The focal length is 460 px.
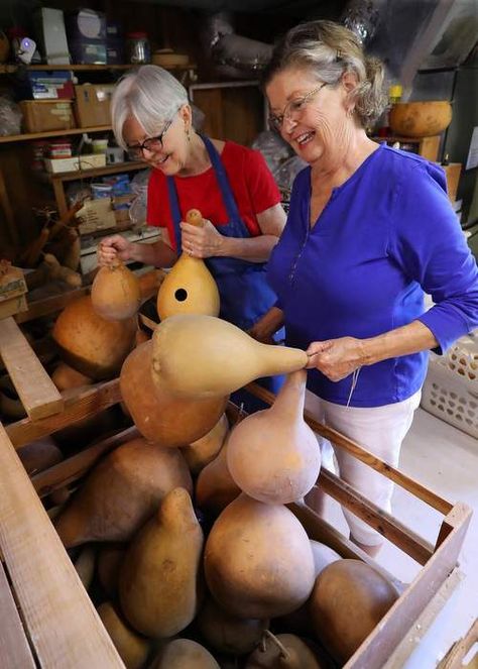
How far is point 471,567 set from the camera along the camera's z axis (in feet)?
4.77

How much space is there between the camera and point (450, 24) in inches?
99.7

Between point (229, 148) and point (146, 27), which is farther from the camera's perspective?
point (146, 27)

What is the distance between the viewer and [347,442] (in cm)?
84

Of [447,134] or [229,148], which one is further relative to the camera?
[447,134]

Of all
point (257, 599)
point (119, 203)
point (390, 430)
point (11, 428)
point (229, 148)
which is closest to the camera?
point (257, 599)

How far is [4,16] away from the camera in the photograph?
222 cm

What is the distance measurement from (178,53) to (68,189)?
1074mm

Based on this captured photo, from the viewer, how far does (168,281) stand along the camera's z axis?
1.02 metres

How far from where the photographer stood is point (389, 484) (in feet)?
3.59

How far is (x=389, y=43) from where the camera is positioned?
104 inches

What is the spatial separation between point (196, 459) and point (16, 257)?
181cm

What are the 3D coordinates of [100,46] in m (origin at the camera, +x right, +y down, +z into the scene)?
(-0.71, -1.47, 2.38)

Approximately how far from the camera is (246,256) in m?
1.19

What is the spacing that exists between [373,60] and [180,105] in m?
0.44

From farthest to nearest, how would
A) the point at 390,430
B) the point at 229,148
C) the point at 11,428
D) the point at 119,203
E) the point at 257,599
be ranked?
the point at 119,203 > the point at 229,148 > the point at 390,430 > the point at 11,428 > the point at 257,599

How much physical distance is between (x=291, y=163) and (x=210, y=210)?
6.32 ft

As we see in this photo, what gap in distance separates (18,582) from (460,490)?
5.34 feet

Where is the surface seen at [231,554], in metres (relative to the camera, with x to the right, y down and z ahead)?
(-0.01, 0.35, 0.73)

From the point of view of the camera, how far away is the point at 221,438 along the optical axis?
104 centimetres

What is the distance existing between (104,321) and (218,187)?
0.46m

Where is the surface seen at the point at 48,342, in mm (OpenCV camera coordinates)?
(-549, 23, 1344)

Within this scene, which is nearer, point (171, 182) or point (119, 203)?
point (171, 182)
